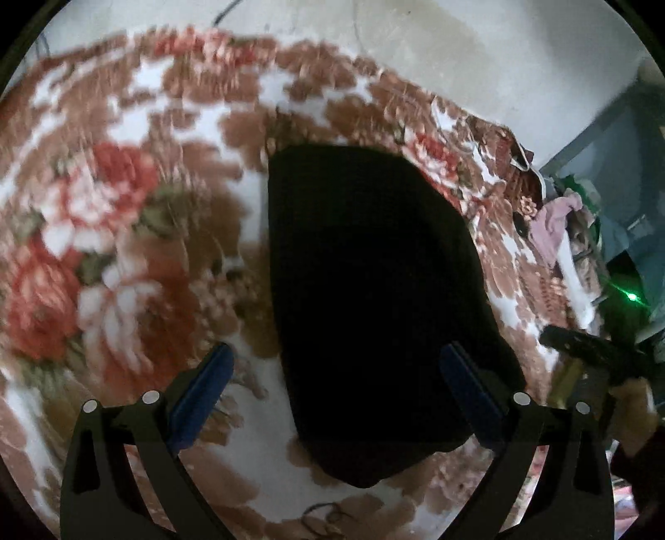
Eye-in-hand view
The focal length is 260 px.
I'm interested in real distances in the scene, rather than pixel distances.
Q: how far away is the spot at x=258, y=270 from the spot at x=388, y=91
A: about 0.589 metres
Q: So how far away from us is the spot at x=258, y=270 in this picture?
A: about 0.238 metres
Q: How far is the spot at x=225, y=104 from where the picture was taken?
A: about 0.333 metres
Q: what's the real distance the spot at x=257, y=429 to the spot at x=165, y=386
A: about 0.081 metres
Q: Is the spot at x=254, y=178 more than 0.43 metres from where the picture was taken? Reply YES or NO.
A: NO
